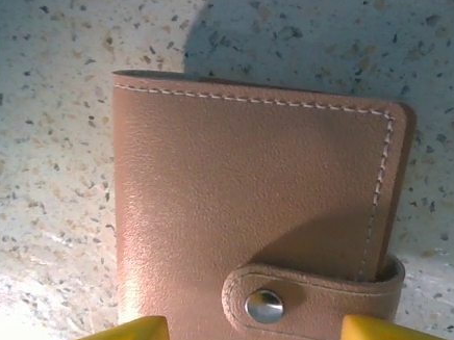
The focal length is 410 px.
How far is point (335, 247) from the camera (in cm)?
9.8
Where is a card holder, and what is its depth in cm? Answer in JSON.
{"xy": [257, 191], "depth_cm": 9.7}
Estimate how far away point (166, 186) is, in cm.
10.2
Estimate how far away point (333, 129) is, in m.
0.091
